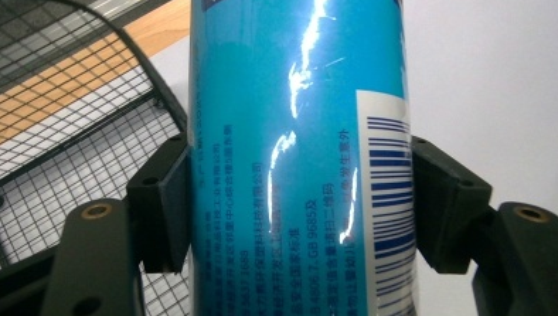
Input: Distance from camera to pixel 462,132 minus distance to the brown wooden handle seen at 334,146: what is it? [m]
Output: This image doesn't seem to have a brown wooden handle in it.
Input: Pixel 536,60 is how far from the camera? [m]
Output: Pixel 536,60 sits about 0.326 metres away.
